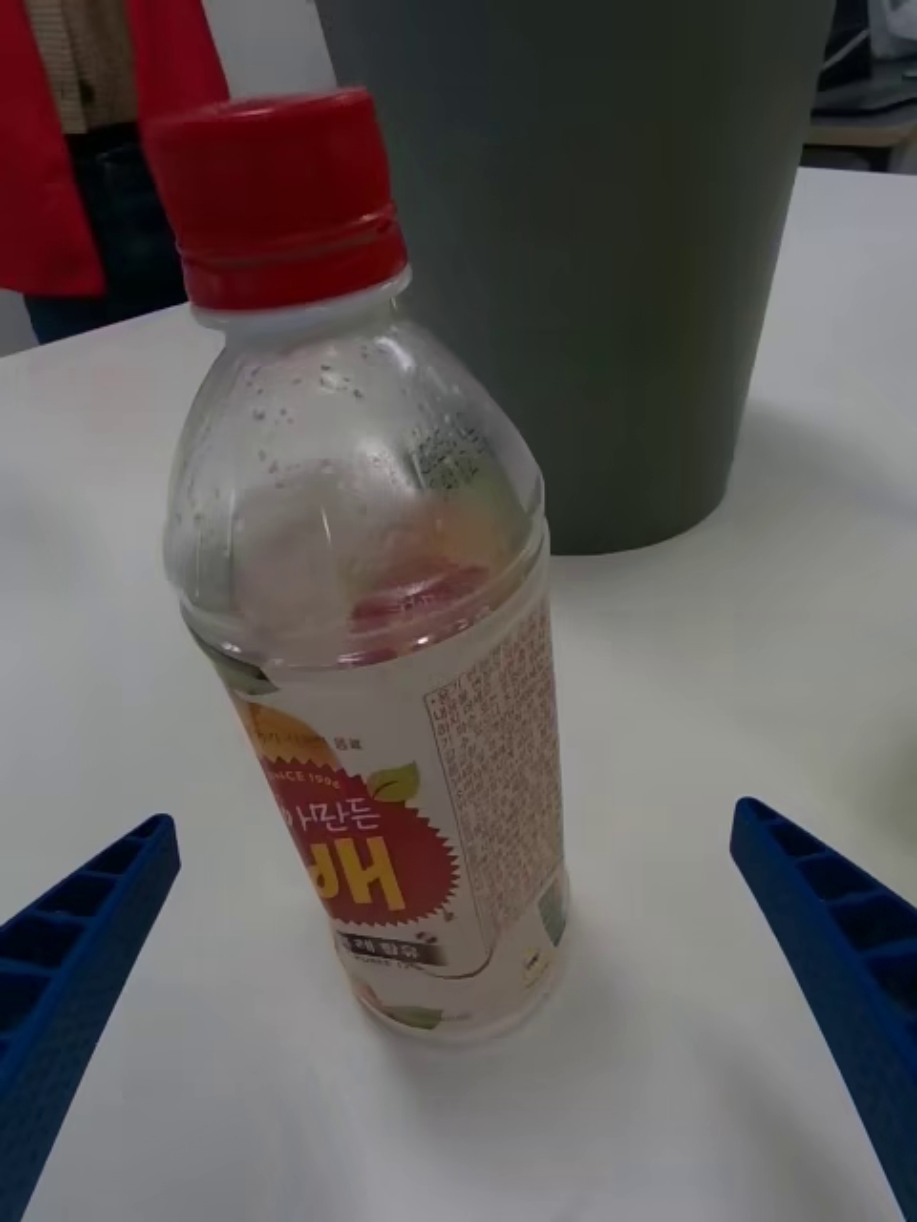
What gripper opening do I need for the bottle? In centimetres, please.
6.4 cm
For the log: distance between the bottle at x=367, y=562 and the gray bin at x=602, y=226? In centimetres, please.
20.5 cm
